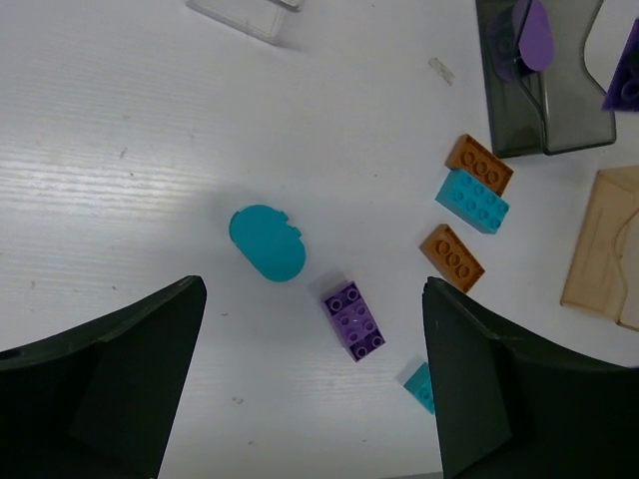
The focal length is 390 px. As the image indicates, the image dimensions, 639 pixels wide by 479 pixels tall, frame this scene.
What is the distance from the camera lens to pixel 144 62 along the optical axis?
0.28 m

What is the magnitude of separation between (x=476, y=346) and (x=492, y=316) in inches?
0.69

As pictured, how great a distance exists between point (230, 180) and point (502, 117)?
25.4 cm

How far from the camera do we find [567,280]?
0.42 meters

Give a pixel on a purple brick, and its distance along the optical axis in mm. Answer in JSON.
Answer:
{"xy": [354, 319], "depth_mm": 326}

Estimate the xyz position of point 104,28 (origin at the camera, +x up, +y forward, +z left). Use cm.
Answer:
(15.0, 27.1, 15.1)

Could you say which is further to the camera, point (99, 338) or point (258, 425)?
point (258, 425)

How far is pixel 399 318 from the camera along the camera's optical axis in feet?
1.18

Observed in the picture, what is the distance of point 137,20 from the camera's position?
277 mm

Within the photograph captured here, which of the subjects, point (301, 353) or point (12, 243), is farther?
point (301, 353)

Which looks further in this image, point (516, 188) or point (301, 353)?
point (516, 188)

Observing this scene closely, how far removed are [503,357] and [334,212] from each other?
26.3 centimetres

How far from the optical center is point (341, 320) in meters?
0.32

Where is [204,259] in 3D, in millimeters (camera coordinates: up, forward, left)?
(-13, 304, 89)

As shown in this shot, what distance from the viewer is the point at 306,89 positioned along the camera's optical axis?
0.32 metres

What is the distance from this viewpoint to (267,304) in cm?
32.2

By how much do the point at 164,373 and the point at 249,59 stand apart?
259mm

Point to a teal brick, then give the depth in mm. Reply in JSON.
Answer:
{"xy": [472, 201], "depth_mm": 347}

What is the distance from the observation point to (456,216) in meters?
0.37
